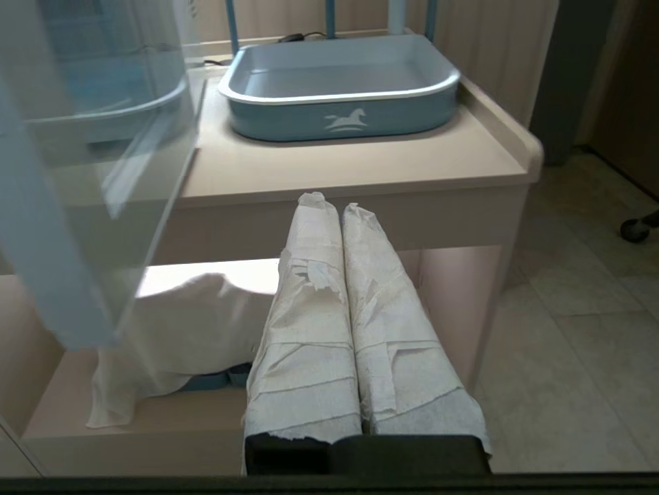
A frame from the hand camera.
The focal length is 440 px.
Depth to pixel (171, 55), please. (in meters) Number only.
0.496
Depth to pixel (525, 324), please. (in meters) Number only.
1.518
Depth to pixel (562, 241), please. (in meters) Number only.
1.832
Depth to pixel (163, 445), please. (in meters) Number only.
0.816
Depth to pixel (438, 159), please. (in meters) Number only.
0.553
